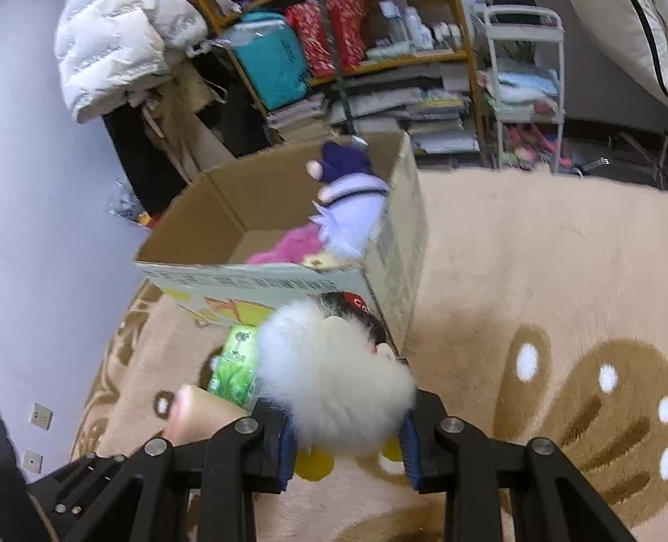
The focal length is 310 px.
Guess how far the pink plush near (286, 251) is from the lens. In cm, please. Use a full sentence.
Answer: The pink plush near (286, 251) has a depth from the camera of 28 cm.
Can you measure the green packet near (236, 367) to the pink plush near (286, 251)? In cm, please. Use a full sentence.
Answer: The distance separating the green packet near (236, 367) and the pink plush near (286, 251) is roughly 12 cm.
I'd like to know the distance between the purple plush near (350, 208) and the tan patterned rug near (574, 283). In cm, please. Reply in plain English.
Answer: Straight-line distance, the purple plush near (350, 208) to the tan patterned rug near (574, 283): 20 cm.
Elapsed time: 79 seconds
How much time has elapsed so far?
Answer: 79 seconds
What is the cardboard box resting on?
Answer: A soft tan patterned blanket
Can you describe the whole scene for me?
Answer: A black gripper holds a toy with fluffy white fur above a tan patterned blanket, close to an open cardboard box with plush toys in it. A green packet and a pale pinkish cylindrical object lie nearby. Behind them are a cluttered wooden shelf, a white rolling cart and a white puffy jacket.
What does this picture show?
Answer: It shows a robot-style gripper holding a fluffy white toy in front of an open cardboard box containing plush toys.
